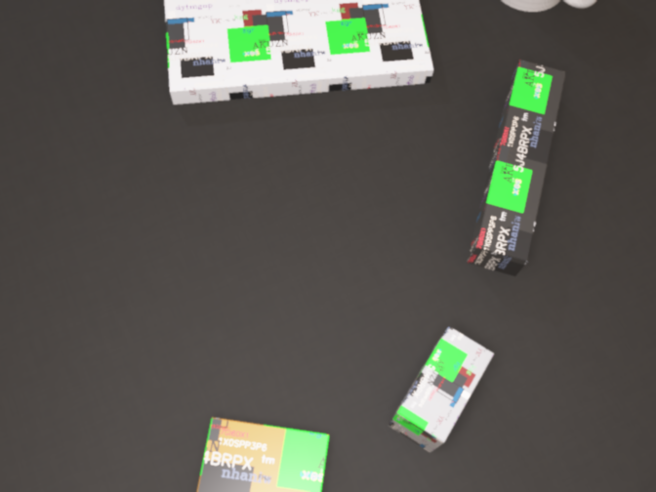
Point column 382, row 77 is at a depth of 72 centimetres.
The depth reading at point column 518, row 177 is 66 centimetres.
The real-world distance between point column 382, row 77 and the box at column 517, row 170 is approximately 16 centimetres.
